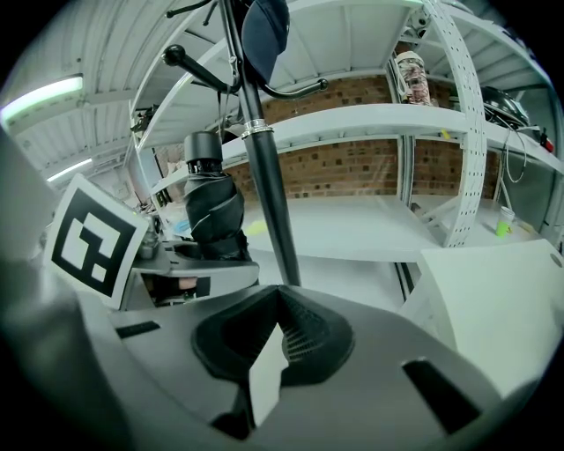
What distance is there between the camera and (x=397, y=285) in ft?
2.013

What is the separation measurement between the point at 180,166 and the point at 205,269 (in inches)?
37.06

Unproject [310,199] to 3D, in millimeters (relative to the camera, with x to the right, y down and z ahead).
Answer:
(230, -181, 1018)

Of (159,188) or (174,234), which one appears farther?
(174,234)

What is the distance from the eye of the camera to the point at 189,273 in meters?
0.089

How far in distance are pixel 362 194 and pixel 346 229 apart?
0.522 meters

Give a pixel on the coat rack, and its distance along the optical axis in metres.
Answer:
[263,194], 0.225 metres

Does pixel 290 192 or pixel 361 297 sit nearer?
pixel 361 297

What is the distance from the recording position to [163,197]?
5.376ft

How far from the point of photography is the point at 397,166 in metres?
0.700

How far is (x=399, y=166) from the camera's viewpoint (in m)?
0.646

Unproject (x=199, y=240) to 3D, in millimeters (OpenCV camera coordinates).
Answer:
(-94, 21, 139)

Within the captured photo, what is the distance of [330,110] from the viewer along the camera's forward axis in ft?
0.860

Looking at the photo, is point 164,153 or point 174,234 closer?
point 174,234

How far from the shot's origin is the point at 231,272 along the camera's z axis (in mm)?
119

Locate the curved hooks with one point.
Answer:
[181, 61]

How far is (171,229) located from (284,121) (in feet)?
4.053

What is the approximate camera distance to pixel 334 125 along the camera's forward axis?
27.9 cm

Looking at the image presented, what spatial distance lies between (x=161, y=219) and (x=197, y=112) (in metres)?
1.050
